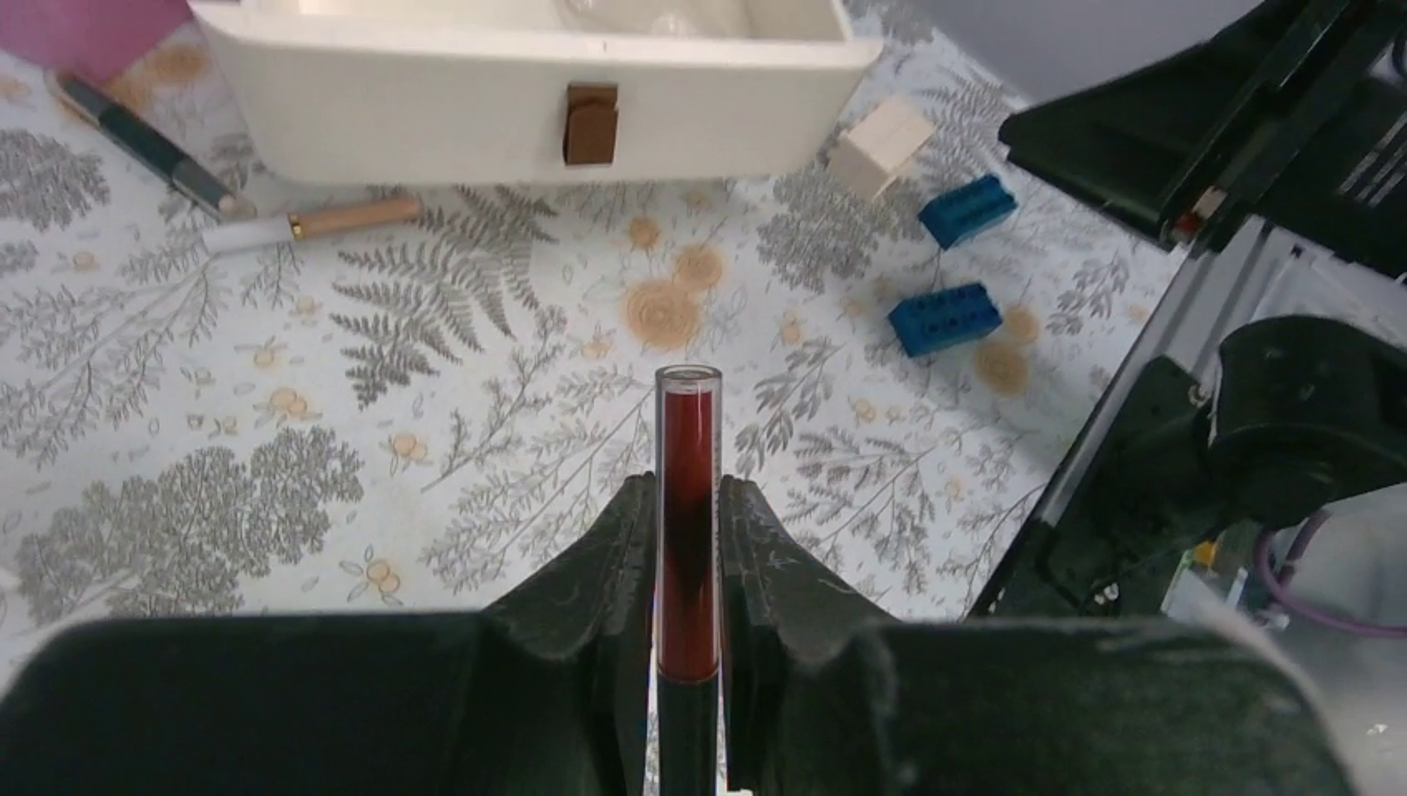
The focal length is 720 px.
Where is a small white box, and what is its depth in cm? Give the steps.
Position in the image: (402, 92)
Edges: (233, 92), (851, 92)
Span in the image = 851 - 233 = 618 px
Actual span ≈ 25.3 cm
Distance = focal length × actual span / span in the image = 720 × 25.3 / 618 = 29.5 cm
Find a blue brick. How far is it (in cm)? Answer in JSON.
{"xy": [969, 208], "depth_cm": 47.7}
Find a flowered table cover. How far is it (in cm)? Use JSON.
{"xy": [324, 427], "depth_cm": 33.7}
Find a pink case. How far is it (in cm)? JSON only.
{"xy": [90, 37], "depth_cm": 36.1}
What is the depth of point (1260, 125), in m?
0.26
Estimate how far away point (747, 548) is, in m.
0.10
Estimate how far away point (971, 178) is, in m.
0.52
